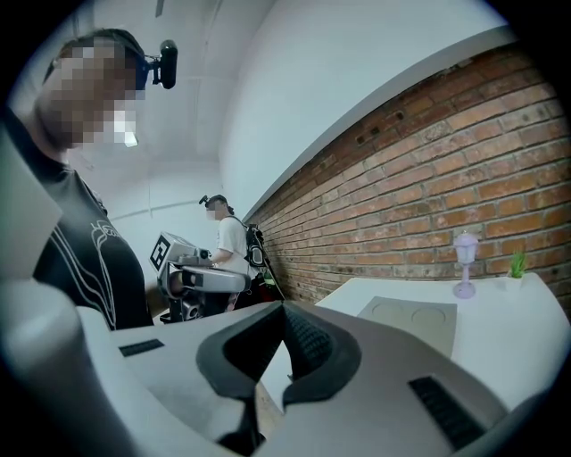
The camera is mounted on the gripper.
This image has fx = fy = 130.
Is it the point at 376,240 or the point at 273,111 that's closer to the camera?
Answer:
The point at 376,240.
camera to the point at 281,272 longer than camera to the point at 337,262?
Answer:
Yes.
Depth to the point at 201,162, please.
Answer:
2.056m.
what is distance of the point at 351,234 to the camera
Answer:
0.626m.
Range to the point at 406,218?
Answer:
0.402m.
